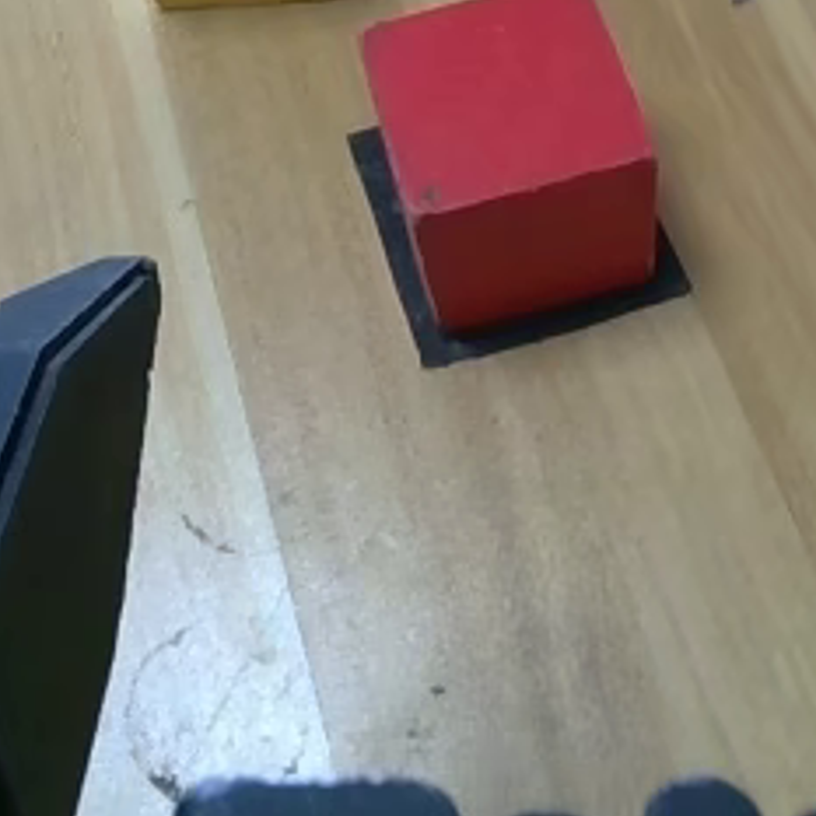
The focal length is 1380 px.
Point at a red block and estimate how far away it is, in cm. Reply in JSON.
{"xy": [513, 148], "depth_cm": 22.2}
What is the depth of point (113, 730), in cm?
21.8
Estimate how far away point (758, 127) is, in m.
0.264
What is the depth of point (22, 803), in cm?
8.5
